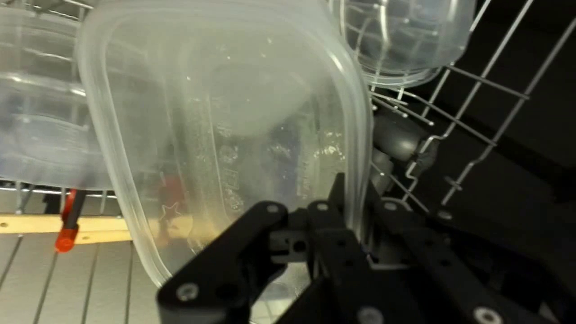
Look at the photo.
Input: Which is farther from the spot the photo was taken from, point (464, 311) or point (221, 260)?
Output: point (221, 260)
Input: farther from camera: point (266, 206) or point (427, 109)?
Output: point (427, 109)
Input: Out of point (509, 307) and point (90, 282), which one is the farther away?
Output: point (90, 282)
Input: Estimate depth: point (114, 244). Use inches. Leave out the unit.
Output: 17.2
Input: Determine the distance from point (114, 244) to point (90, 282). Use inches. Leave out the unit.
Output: 2.2
